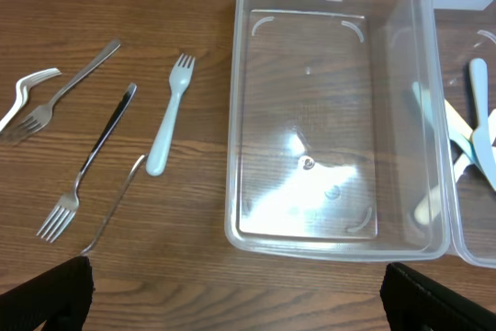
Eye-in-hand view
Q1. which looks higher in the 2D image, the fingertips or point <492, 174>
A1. Point <492, 174> is higher in the 2D image.

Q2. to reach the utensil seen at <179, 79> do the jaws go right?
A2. nope

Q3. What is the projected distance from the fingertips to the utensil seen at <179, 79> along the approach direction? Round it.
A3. Roughly 0.30 m ahead of the tips.

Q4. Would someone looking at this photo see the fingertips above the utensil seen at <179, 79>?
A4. Nope.

